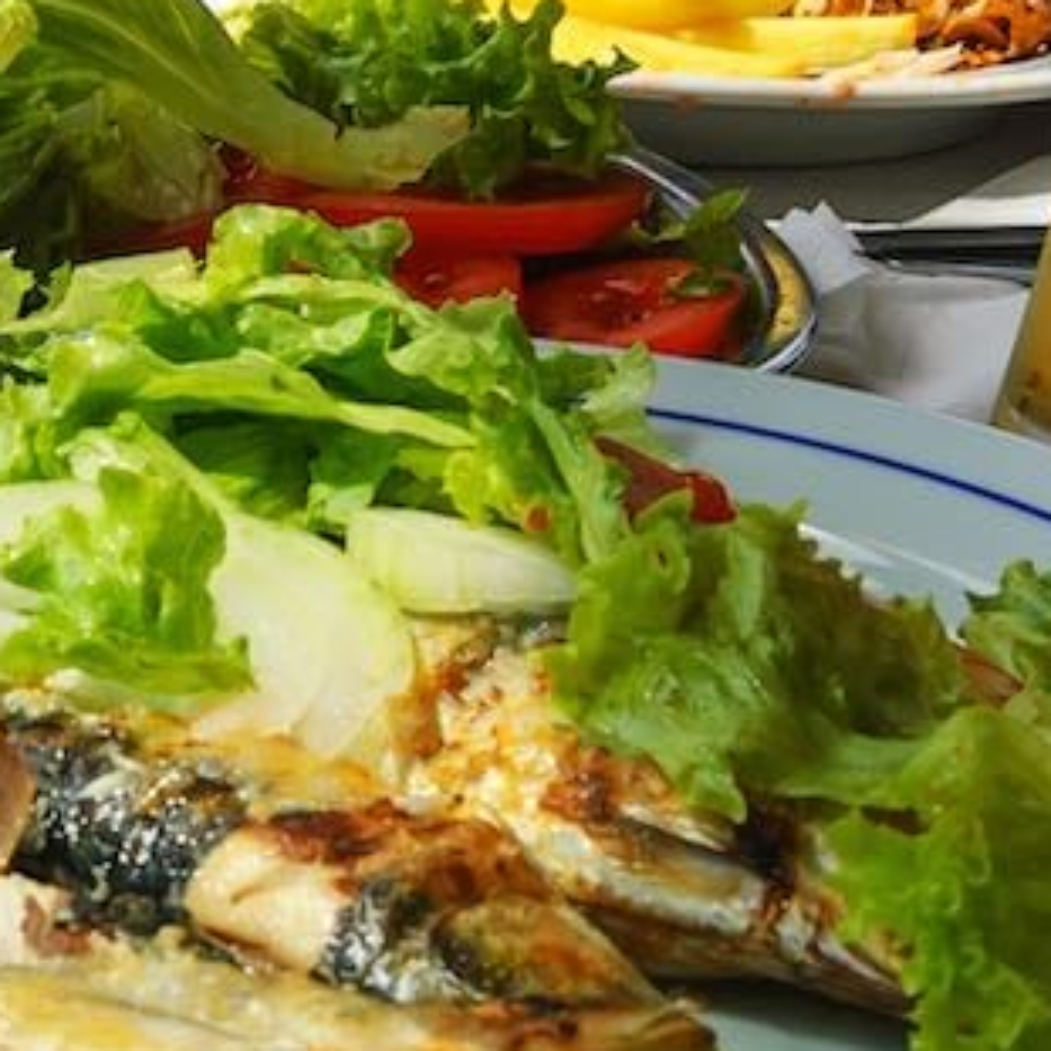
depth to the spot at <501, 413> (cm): 71.0
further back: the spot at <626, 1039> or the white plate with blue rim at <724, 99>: white plate with blue rim at <724, 99>
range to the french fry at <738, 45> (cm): 97.3
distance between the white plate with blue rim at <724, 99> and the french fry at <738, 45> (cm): 4.8
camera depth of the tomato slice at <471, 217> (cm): 85.2
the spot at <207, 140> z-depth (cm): 88.4
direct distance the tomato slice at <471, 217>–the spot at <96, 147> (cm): 8.0
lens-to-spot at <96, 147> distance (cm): 86.1
